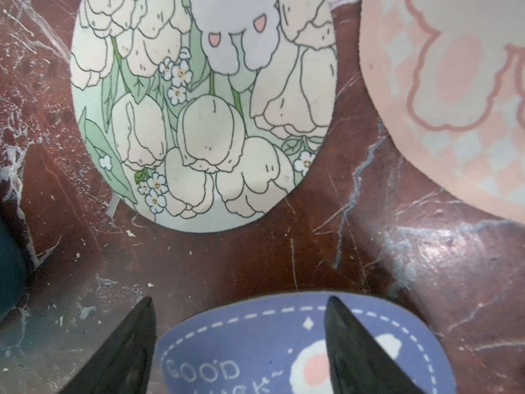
Prompt: Looking at the image, are the gripper's fingertips to the left or to the right of the floral coaster at 207,88?
Response: right

Prompt: From the camera's viewpoint, is the pink coaster at 496,76 to the left of the gripper? (Y/N)
Response: N

Prompt: Should the gripper go up or down in the frame to retreat from the floral coaster at 207,88?
Response: down

Prompt: do the fingertips overshoot the floral coaster at 207,88 when the gripper goes 200 mm forward? (Y/N)
Response: Y

